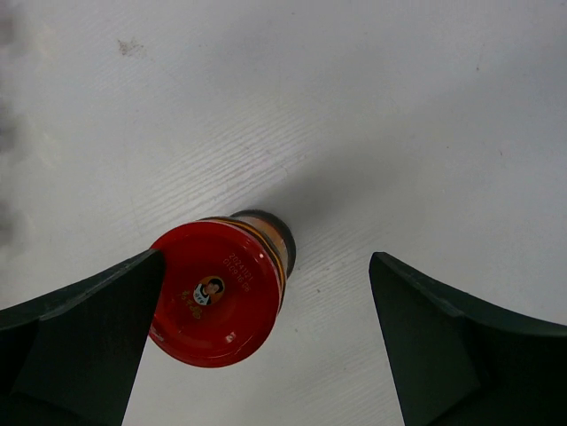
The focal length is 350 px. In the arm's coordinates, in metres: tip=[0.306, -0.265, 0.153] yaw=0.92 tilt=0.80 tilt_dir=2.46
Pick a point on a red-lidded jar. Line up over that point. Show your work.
Red-lidded jar: at (216, 303)
Spot straight below the gripper: (267, 258)
Gap right in the picture ≈ -0.022 m
Gap up in the picture ≈ -0.019 m
Picture right, in the arm's axes = (cos(yaw), sin(yaw)) = (cos(0.92), sin(0.92)) = (0.606, 0.796)
Picture up, in the arm's axes = (-sin(yaw), cos(yaw)) = (-0.796, 0.606)
Move = gap right × picture right + gap up × picture up = -0.022 × (0.606, 0.796) + (-0.019) × (-0.796, 0.606) = (0.002, -0.029) m
Target = tip + move = (0.306, -0.265) + (0.002, -0.029) = (0.308, -0.294) m
Distance to move = √(0.002² + (-0.029)²) = 0.029 m
Lined up before moving (within 0.02 m)? 0.029 ≥ 0.02, so no
